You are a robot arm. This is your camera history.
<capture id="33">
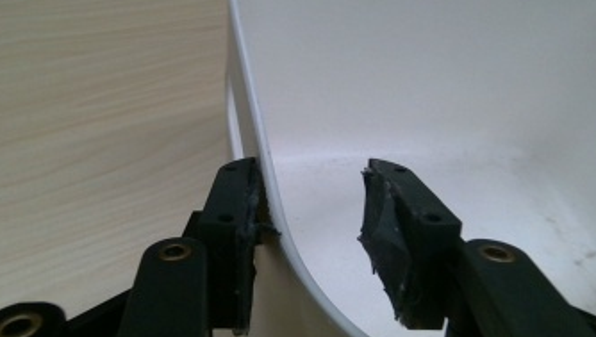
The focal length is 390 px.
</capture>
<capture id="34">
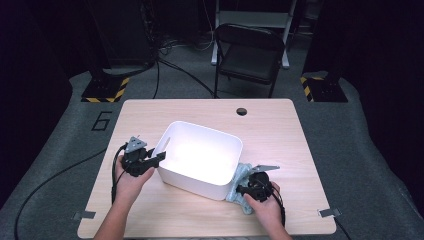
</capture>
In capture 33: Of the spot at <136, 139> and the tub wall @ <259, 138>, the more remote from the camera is the spot at <136, 139>.
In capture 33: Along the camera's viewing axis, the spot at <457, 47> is 26.4 centimetres out.
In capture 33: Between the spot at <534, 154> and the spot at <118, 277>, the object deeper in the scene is the spot at <534, 154>.
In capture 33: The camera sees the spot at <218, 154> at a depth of 27.4 centimetres.
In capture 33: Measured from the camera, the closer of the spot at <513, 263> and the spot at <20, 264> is the spot at <513, 263>.
